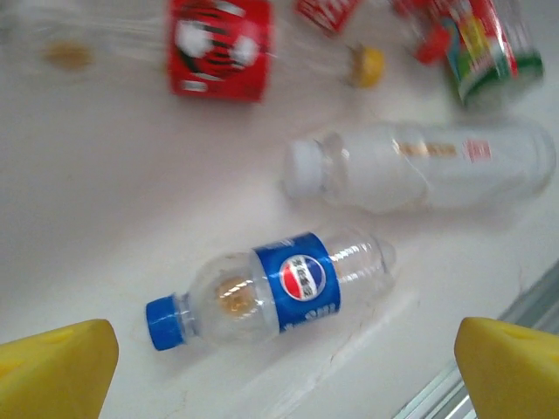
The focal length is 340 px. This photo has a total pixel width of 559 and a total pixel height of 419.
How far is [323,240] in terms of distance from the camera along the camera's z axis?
225 millimetres

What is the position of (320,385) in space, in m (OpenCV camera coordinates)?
(0.029, 0.129, 0.250)

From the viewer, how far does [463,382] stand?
0.272m

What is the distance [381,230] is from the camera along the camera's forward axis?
281mm

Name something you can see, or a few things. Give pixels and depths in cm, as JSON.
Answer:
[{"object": "blue-labelled bottle", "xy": [279, 288], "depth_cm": 19.7}]

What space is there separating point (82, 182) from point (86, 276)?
6.5 cm

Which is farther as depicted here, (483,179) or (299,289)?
(483,179)

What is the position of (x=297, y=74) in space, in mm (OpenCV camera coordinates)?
(15, -114, 290)

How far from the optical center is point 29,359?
0.070 metres

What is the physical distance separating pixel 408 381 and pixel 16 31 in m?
0.392

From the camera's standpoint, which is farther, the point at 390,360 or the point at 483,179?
the point at 390,360

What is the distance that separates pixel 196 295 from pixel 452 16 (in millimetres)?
305

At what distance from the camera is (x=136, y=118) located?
255 millimetres

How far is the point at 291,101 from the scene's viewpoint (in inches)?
11.21

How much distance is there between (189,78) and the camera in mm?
220

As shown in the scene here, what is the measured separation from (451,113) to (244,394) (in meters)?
0.296

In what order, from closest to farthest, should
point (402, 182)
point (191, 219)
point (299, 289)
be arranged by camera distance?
point (299, 289), point (402, 182), point (191, 219)

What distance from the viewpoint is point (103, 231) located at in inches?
9.34
